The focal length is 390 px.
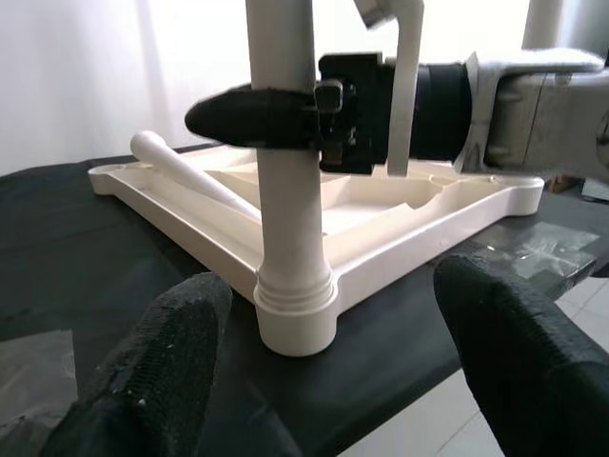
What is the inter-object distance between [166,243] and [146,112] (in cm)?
54.7

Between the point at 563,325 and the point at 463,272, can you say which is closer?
the point at 563,325

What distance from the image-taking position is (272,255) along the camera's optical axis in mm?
231

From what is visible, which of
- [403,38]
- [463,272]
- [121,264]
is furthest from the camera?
[121,264]

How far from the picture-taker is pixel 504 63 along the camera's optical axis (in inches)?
6.34

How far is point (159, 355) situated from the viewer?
0.065 metres

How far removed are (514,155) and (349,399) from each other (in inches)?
6.15

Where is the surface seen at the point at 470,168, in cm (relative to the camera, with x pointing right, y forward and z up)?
(8.0, 18.5, 3.0)

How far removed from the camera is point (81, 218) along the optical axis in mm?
486

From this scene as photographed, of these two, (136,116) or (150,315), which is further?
(136,116)

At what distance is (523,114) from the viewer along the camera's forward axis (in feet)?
0.537

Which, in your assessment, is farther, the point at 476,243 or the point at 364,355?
the point at 476,243

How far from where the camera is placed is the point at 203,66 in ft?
2.850

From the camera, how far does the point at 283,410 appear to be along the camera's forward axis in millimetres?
218

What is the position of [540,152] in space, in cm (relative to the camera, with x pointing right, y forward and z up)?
(10.2, 16.5, 3.3)

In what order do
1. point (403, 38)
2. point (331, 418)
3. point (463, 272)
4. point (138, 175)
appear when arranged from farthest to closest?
1. point (138, 175)
2. point (331, 418)
3. point (403, 38)
4. point (463, 272)

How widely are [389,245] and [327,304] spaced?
8.8cm

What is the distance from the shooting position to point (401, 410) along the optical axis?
0.222 metres

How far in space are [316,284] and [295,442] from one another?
8.6 cm

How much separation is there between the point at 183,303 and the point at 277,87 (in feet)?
0.459

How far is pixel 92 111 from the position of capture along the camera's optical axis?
78.8 centimetres

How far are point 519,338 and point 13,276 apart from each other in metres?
0.426

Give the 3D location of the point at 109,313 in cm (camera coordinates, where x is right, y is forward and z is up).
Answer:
(-15.0, 30.0, -6.4)
